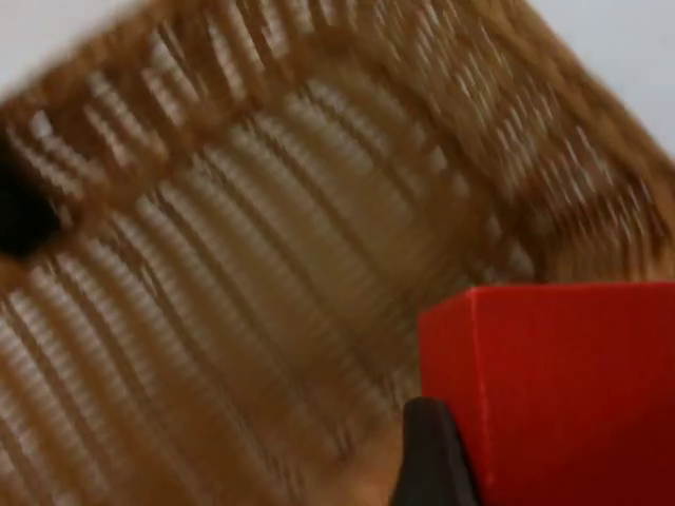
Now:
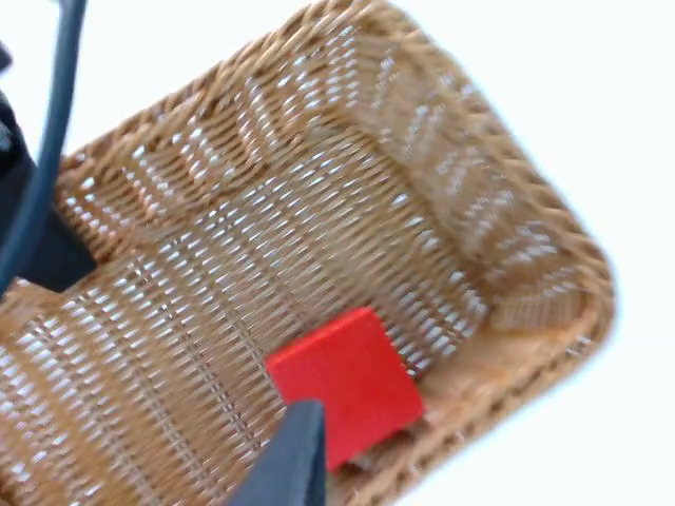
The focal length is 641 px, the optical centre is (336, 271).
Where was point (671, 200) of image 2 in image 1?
out of view
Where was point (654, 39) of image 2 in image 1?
out of view
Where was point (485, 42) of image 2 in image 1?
out of view
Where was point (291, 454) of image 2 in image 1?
on the gripper
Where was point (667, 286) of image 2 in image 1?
out of view
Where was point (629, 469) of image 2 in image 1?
out of view
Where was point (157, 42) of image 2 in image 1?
out of view
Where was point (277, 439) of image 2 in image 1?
on the gripper
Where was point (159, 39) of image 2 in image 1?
out of view
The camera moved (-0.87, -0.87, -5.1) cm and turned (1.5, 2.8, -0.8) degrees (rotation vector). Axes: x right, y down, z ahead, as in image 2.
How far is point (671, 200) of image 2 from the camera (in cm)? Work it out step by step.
Same point in image 1: out of view, so can't triangulate
Depth: about 43.6 cm
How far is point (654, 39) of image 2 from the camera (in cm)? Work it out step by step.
Same point in image 1: out of view, so can't triangulate
Depth: about 46.9 cm
